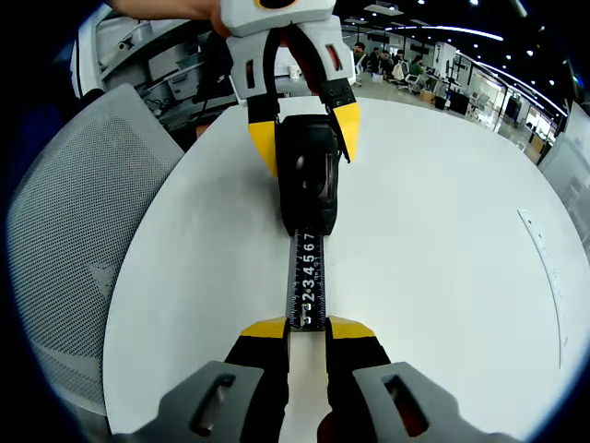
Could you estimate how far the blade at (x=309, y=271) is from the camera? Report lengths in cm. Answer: It's about 13.4 centimeters away.
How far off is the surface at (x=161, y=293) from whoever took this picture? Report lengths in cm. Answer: About 13.7 centimeters from the camera.
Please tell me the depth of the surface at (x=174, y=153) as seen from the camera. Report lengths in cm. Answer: The camera is 28.7 centimeters from the surface at (x=174, y=153).
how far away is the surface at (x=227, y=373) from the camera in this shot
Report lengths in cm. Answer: I'd say 5.1 centimeters.
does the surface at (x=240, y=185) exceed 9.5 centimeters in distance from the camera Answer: yep
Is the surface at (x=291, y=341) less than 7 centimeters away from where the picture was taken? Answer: nope
